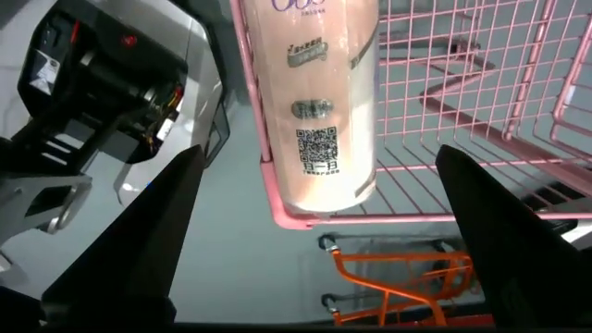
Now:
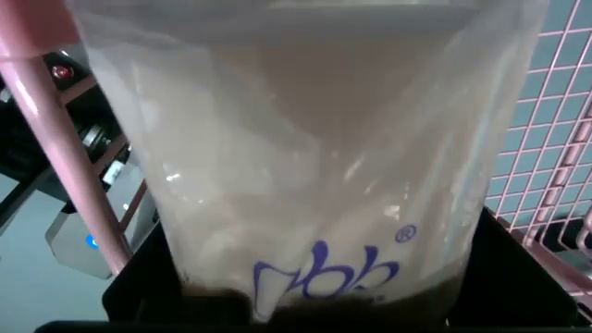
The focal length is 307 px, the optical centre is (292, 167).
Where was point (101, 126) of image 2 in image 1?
[155, 90]
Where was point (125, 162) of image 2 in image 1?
[175, 120]
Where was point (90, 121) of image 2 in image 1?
[147, 84]
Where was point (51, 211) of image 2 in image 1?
[111, 172]
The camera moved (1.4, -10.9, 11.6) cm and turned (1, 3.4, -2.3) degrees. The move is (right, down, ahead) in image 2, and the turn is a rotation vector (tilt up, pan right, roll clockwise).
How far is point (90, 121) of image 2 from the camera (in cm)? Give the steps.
Match in image 1: (147, 84)
Lens distortion: small
Without the rotation = (147, 84) rotated by (-1, -3.4, 2.3) degrees = (128, 81)
Disparity in y = 81 - 121 = -40 px
Pixels from centre = 81 - 167 = -86 px
Depth = (focal length × move down - pixels from centre × move ahead) / disparity = (307 × (-10.9) - (-86) × 11.6) / (-40) = (-3346.3 - (-997.6)) / (-40) = -2348.7 / (-40) = 58.7 cm
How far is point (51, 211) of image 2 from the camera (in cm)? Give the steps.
Match in image 1: (111, 172)
Lens distortion: small
Without the rotation = (111, 172) rotated by (-1, -3.4, 2.3) degrees = (85, 170)
Disparity in y = 170 - 211 = -41 px
Pixels from centre = 170 - 167 = 3 px
Depth = (focal length × move down - pixels from centre × move ahead) / disparity = (307 × (-10.9) - 3 × 11.6) / (-41) = (-3346.3 - 34.8) / (-41) = -3381.1 / (-41) = 82.5 cm
